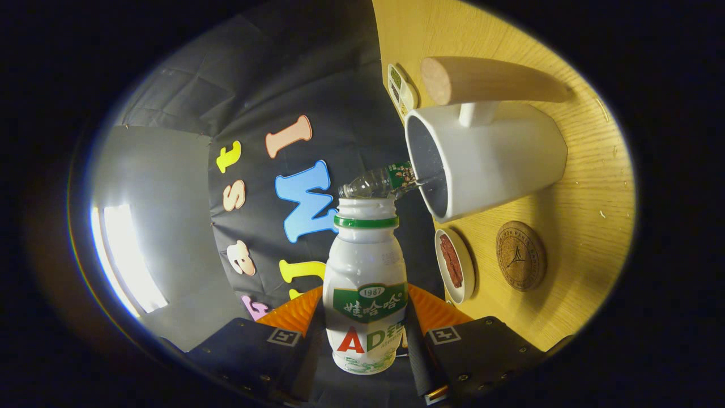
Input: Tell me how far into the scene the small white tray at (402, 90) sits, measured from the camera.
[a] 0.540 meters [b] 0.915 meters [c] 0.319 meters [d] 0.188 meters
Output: [c]
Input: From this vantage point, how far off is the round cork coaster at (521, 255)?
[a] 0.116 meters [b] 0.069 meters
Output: [a]
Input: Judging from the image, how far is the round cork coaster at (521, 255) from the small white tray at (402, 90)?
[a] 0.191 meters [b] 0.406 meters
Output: [b]
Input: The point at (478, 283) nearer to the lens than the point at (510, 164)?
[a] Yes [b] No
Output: [b]
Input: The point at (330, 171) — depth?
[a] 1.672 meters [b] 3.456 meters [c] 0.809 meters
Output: [c]
